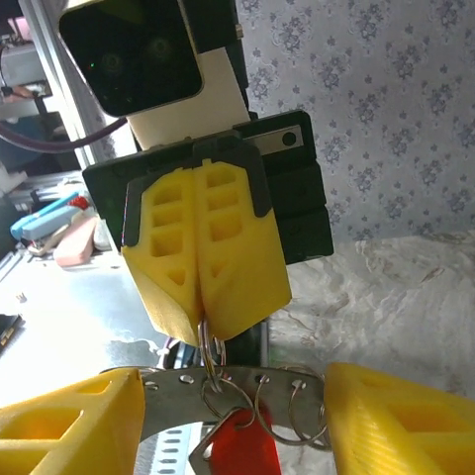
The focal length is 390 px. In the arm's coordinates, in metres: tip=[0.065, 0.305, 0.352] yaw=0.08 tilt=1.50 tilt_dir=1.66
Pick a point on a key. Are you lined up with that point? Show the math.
Key: pixel (245, 451)
Spot straight below the gripper: below the picture
Offset right in the picture ≈ -0.001 m
Offset up in the picture ≈ 0.008 m
Picture right, in the arm's axes = (cos(yaw), sin(yaw)) = (cos(0.08), sin(0.08)) = (0.997, 0.080)
Picture up, in the arm's axes = (-sin(yaw), cos(yaw)) = (-0.080, 0.997)
Move = offset right · picture right + offset up · picture up = -0.001 · (0.997, 0.080) + 0.008 · (-0.080, 0.997) = (-0.002, 0.008) m
Target = tip + move = (0.065, 0.305) + (-0.002, 0.008) = (0.063, 0.313) m
Length of the move = √((-0.002)² + 0.008²) = 0.008 m
Lined up (within 0.02 m)? 0.008 < 0.02, so yes
